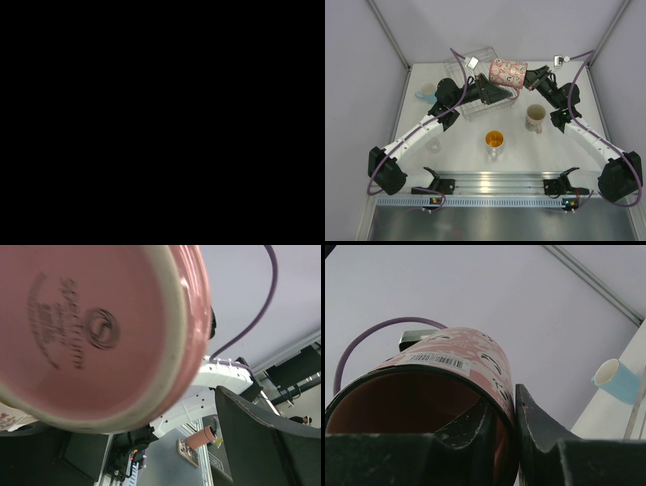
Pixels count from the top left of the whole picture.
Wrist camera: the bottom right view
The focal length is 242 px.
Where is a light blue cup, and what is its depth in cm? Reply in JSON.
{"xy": [617, 381], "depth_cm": 58.8}
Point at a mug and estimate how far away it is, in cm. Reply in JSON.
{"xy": [469, 356], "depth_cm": 12.0}
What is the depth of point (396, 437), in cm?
3.4
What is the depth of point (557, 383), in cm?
85.4
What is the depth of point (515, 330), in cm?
81.8
